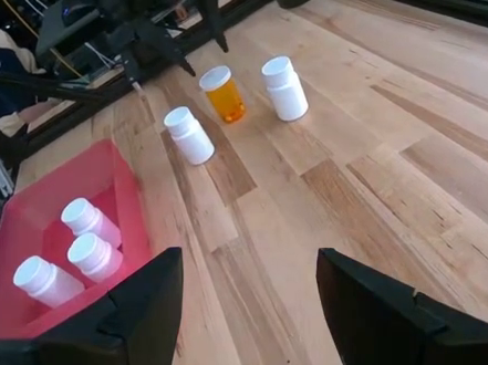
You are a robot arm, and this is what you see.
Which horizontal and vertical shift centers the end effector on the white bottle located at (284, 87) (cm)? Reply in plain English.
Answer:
Slide 6.7 centimetres to the right and 2.9 centimetres up.
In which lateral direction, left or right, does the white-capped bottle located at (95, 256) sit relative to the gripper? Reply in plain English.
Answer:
From what I can see, left.
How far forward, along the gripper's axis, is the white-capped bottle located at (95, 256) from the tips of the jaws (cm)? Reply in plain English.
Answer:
The white-capped bottle located at (95, 256) is 21.8 centimetres ahead.
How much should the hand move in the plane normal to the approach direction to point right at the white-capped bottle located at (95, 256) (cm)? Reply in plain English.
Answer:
The in-plane displacement from the gripper axis to the white-capped bottle located at (95, 256) amounts to 13.3 centimetres to the left and 12.2 centimetres down.
